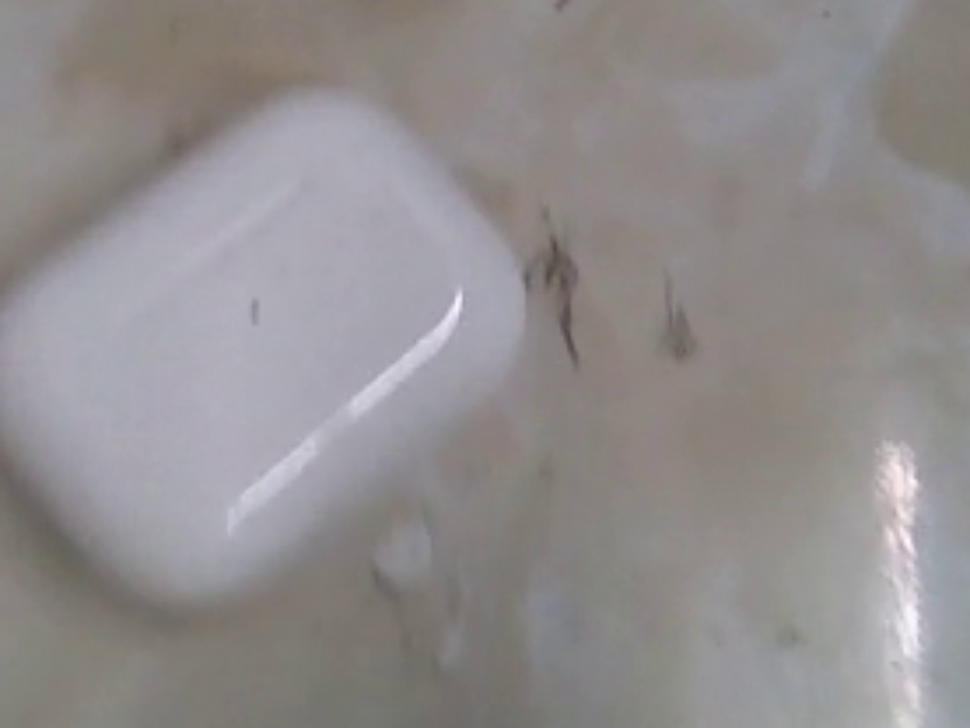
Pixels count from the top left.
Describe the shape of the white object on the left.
It is a rectangle with smoothly rounded corners.
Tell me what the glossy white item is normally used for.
It looks like an earbud case, which is normally used to store and charge wireless earbuds.
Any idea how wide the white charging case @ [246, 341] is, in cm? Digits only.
5.7
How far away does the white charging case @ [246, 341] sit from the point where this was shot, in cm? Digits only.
14.8
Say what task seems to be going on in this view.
No clear action is visible, but the camera may be looking down at the white item before it is picked up.
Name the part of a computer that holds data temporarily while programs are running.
RAM
